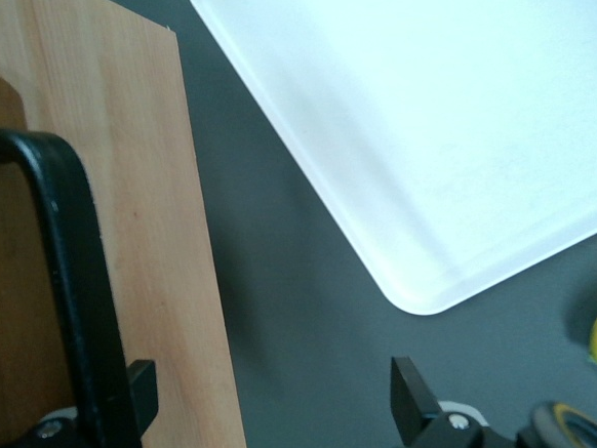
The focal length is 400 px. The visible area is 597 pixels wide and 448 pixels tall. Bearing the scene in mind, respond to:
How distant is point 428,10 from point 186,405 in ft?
1.012

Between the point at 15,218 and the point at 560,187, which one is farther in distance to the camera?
the point at 560,187

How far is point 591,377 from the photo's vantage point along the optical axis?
292 millimetres

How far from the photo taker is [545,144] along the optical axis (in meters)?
0.280

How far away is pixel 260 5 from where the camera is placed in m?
0.346

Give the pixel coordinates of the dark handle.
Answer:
(71, 279)

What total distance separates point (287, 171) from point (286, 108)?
0.056 meters

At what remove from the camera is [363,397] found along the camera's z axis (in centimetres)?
36.6

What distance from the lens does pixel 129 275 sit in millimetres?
161

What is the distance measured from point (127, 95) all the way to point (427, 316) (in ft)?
0.909

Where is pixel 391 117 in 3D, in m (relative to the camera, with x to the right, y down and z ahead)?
(0.074, -0.085, 0.317)

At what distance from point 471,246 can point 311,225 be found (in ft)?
0.443

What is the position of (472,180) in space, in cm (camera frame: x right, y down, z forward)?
(13.2, -3.3, 30.1)

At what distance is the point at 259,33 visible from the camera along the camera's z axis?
1.151 feet

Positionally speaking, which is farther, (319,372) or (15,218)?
(319,372)

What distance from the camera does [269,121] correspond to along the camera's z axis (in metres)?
0.363

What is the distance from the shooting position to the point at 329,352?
1.225 feet

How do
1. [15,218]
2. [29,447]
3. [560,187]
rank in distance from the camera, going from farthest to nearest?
[560,187] > [15,218] > [29,447]
